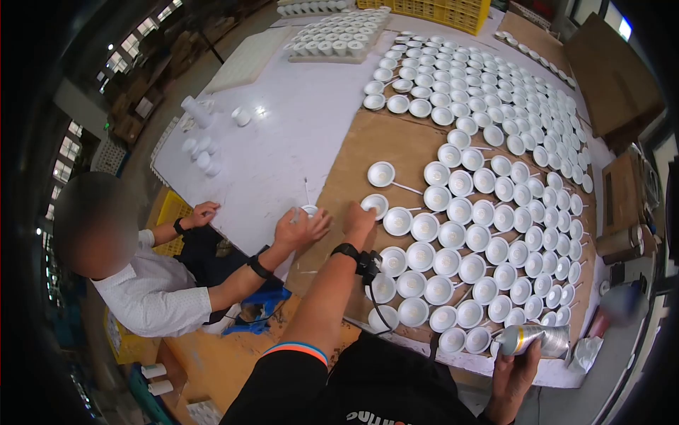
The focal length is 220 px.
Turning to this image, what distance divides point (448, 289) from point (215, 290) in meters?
0.57

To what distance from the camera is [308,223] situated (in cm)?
51.9

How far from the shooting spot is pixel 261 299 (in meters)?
0.94

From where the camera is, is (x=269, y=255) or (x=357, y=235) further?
(x=269, y=255)

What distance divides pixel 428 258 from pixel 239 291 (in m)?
0.47

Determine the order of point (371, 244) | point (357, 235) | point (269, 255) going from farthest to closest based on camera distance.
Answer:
point (371, 244) > point (269, 255) > point (357, 235)

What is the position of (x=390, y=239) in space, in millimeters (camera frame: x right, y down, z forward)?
(97, 69, 544)

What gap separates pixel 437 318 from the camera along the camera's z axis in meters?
0.46

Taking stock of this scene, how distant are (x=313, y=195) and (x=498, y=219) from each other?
0.53 meters

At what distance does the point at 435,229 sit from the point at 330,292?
328mm

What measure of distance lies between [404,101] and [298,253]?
0.57 meters

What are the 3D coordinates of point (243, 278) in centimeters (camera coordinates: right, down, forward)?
(-25.9, 15.8, 45.5)

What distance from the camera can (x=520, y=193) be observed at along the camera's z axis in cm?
50.1

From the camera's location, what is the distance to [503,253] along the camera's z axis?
0.46 meters

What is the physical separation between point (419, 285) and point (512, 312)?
283mm

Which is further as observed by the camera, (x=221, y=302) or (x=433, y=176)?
(x=433, y=176)

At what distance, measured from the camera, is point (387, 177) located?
0.57 m

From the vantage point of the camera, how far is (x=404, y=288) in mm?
492

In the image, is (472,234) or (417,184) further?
(417,184)

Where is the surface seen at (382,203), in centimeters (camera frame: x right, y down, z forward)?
(7.9, -2.3, 55.8)

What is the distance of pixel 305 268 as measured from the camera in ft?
1.83

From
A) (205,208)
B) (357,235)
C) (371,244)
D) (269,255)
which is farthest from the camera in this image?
(205,208)

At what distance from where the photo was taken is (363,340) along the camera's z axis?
667mm
